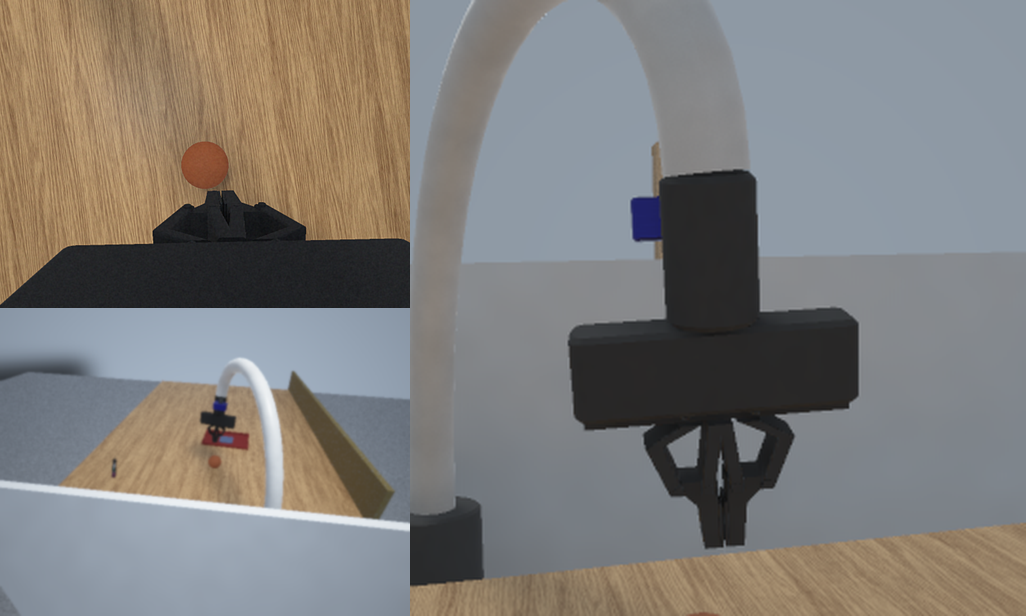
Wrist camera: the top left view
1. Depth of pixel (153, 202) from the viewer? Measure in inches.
Roughly 10.1 in from the viewpoint.
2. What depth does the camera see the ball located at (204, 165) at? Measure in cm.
The ball located at (204, 165) sits about 20.3 cm away.
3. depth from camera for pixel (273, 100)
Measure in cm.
26.2 cm or so.
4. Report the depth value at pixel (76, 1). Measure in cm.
Close to 25.6 cm.
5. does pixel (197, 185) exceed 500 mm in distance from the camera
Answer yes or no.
No.
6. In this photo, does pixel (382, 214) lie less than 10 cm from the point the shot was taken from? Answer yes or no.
No.
